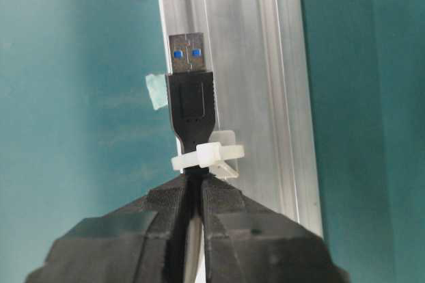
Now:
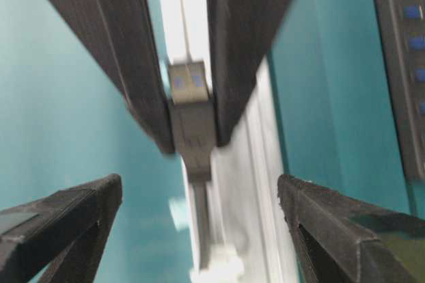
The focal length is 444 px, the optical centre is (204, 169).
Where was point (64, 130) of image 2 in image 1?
out of view
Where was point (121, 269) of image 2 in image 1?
[83, 162]
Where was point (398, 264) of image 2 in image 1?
on the gripper
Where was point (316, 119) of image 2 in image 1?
out of view
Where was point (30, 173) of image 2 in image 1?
out of view
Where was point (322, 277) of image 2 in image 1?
on the gripper
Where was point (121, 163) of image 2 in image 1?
[78, 18]
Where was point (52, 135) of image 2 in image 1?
out of view
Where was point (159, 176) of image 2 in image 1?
[130, 37]
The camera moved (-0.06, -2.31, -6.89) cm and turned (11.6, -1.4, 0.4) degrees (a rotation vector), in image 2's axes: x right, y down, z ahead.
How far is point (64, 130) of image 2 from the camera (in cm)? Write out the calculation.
Match in image 1: out of view, so can't triangulate
Depth by eye ≈ 29.1 cm
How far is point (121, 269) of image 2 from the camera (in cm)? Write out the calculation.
Match in image 1: (83, 162)
Lens distortion: small
With the camera's turn undone = (83, 162) rotated by (-11.6, 1.4, -0.4) degrees = (93, 253)
Parallax in x = 93 − 121 = -28 px
Pixels from centre = 93 − 204 = -111 px
Depth = (focal length × move right − pixels from centre × move ahead) / parallax = (444 × (-0.06) − (-111) × (-6.89)) / (-28) = (-26.64 − 764.79) / (-28) = -791.43 / (-28) = 28.3 cm
